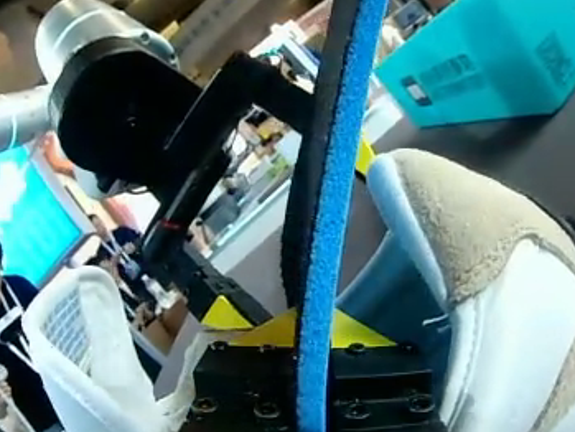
How much more distant from the viewpoint is pixel (32,206) than pixel (305,424)?
1. 1.150m
2. 0.584m
1
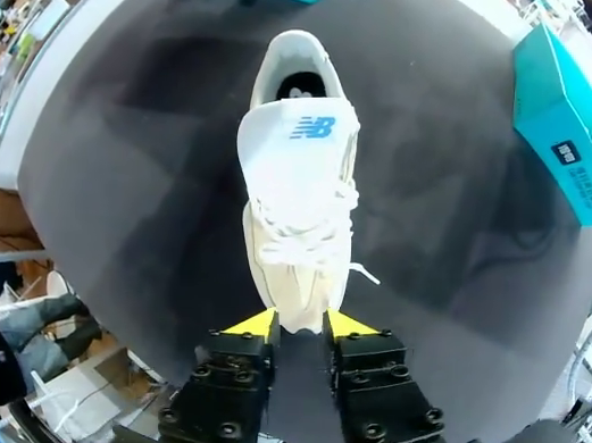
How much more distant from the viewpoint is pixel (217,323) than pixel (299,215)?
1. 0.072m
2. 0.106m
2
